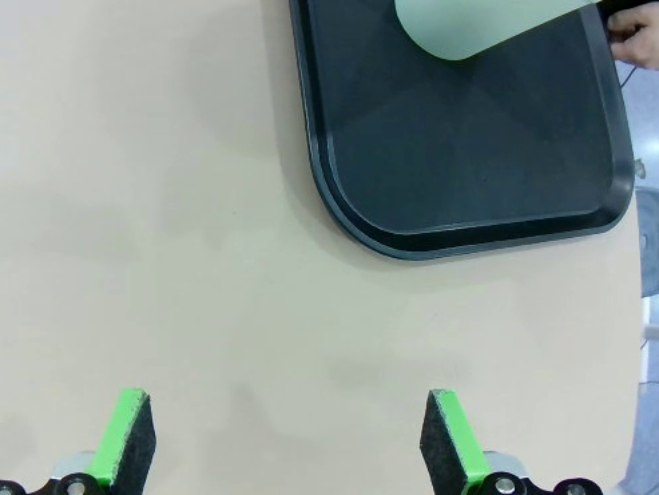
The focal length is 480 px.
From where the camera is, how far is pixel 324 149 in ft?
0.84

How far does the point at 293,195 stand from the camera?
263mm

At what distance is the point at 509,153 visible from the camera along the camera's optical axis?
300 millimetres

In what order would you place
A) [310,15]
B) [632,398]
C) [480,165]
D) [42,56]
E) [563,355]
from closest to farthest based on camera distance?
[42,56] < [310,15] < [480,165] < [563,355] < [632,398]

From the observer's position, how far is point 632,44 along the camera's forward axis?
37.3 cm

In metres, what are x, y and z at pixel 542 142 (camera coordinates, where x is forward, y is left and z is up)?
(0.310, -0.149, 0.073)

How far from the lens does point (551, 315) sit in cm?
31.5

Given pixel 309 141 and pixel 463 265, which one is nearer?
pixel 309 141

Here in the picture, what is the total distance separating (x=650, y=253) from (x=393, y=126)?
104.2 centimetres

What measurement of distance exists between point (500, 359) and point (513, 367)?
1.4 cm

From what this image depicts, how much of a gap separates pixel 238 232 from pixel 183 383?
8.7 centimetres

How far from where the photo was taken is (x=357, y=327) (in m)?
0.27

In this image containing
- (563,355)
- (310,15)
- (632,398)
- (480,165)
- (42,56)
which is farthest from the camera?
(632,398)

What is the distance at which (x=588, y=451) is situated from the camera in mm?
330

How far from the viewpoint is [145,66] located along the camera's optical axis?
23.9cm

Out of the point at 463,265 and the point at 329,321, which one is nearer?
the point at 329,321

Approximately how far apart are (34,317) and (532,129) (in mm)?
331

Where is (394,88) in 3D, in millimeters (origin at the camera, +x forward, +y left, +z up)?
(275, -40, 94)

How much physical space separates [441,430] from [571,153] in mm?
281

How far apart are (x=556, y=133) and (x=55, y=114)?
0.32 metres

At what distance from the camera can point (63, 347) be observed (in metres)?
0.22

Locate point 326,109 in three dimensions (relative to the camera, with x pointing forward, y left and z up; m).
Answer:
(0.262, 0.001, 0.077)

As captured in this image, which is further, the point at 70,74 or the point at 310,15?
the point at 310,15
